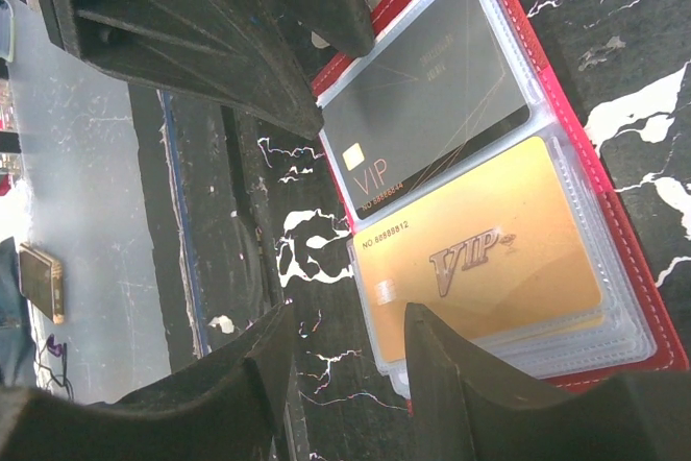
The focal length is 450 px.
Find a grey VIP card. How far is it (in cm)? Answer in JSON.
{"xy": [432, 101], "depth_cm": 16.2}
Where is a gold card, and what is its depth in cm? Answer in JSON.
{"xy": [477, 252], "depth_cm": 15.0}
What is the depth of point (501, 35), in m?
0.14
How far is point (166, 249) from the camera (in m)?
0.35
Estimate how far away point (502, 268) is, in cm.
14.4
